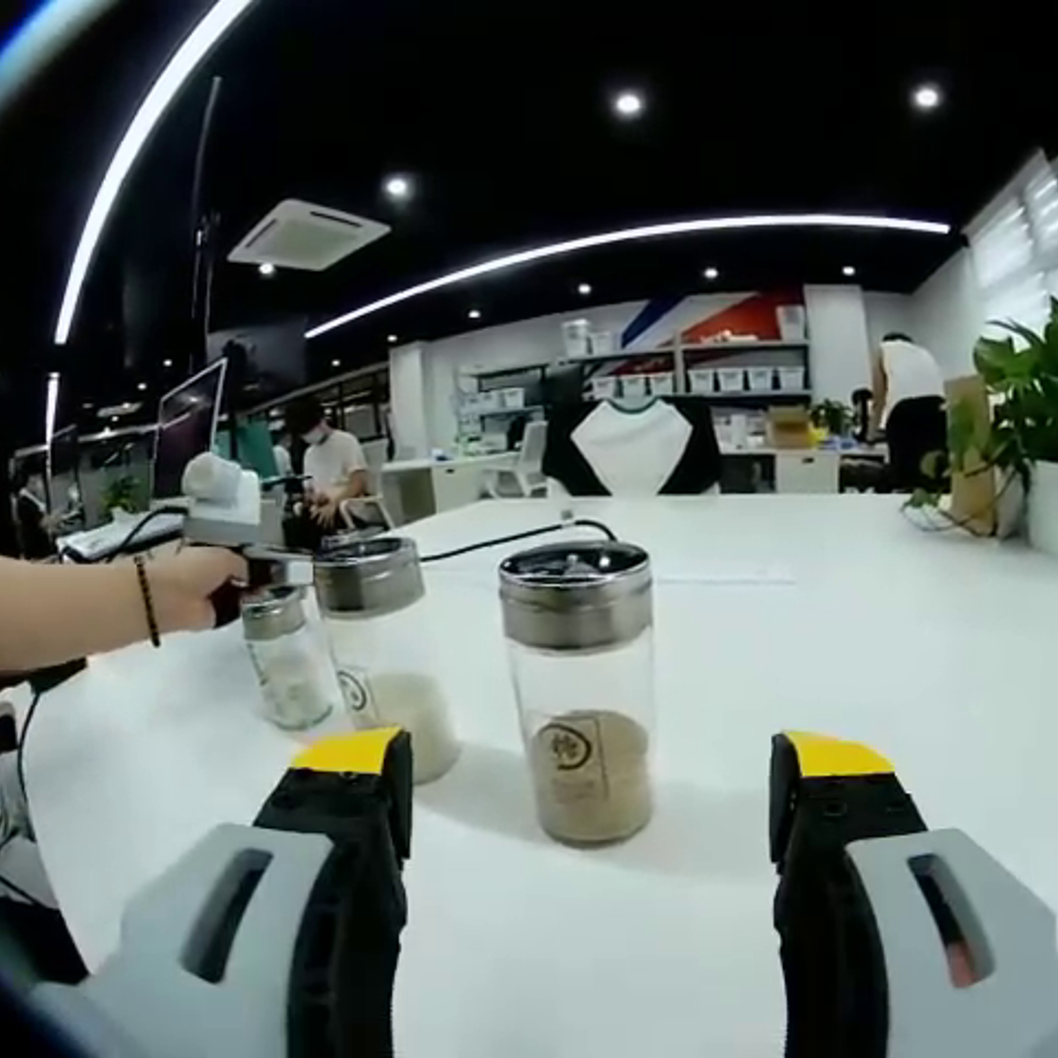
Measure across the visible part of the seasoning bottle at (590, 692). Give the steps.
Actual size ≈ 5.0 cm
Edges: (514, 692), (653, 692)
Size in the image = 653 - 514 = 139 px
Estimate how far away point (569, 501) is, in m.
1.111
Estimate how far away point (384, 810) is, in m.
0.075
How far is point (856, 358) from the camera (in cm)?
413.9
